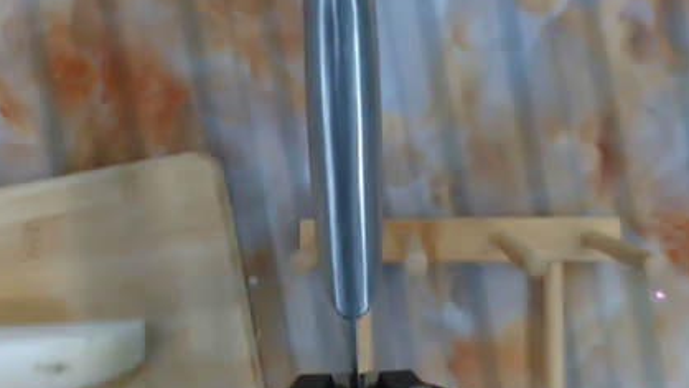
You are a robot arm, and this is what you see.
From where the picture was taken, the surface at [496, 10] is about 37.4 centimetres away.
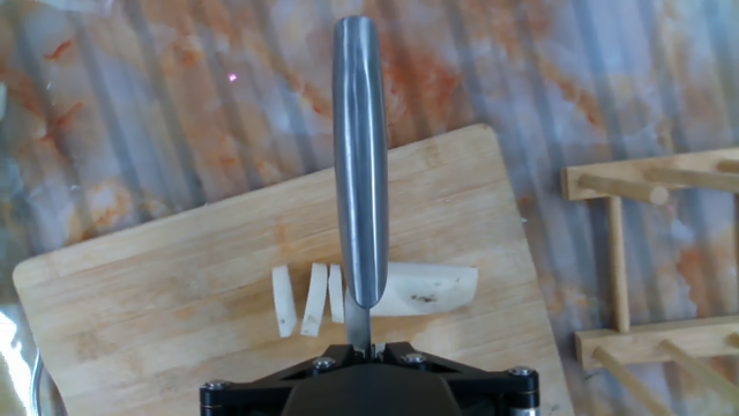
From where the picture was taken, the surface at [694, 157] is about 34.1 centimetres away.
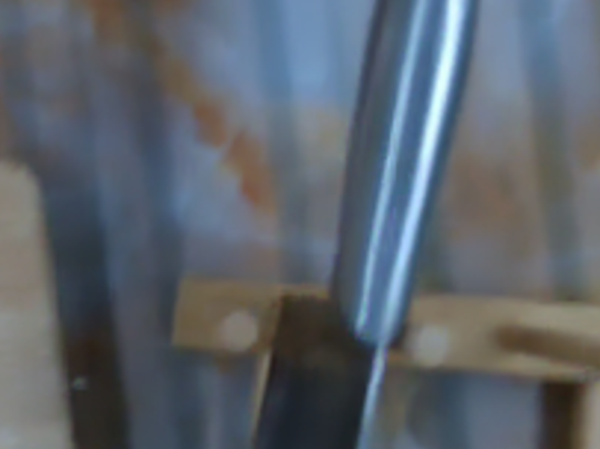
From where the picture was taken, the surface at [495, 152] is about 42.9 centimetres away.
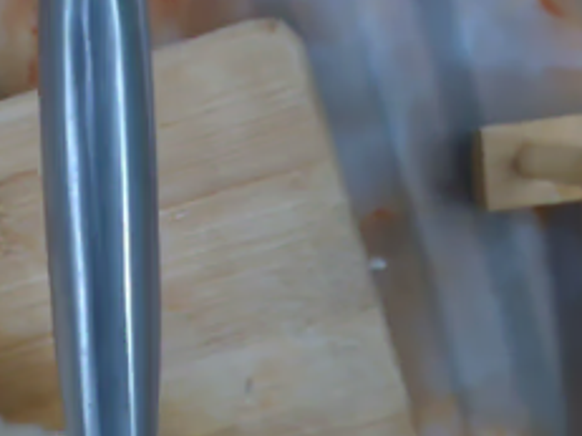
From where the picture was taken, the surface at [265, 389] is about 29.6 centimetres away.
